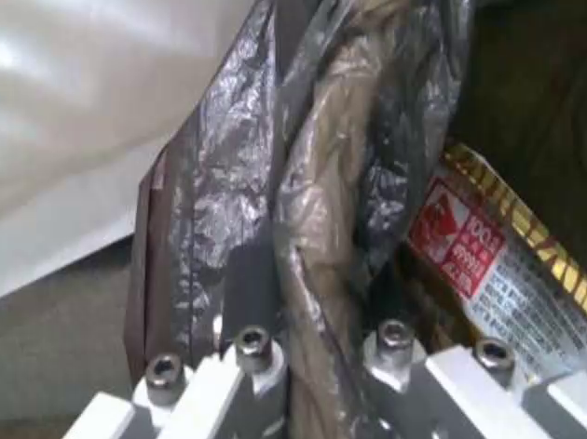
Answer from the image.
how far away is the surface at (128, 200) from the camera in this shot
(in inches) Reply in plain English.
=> The surface at (128, 200) is at a depth of 9.9 inches.
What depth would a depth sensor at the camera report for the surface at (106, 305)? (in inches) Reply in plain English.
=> The surface at (106, 305) lies at roughly 15.2 inches from the camera.
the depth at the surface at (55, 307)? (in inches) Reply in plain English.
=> The z-distance from the camera to the surface at (55, 307) is 14.5 inches.
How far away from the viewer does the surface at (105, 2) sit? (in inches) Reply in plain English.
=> The distance between the lens and the surface at (105, 2) is 6.5 inches.
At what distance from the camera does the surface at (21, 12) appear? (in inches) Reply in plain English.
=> The z-distance from the camera to the surface at (21, 12) is 6.1 inches.
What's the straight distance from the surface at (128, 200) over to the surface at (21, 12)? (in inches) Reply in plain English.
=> The segment joining the surface at (128, 200) and the surface at (21, 12) has a length of 4.3 inches.
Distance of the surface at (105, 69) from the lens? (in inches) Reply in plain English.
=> The surface at (105, 69) lies at roughly 7.3 inches from the camera.
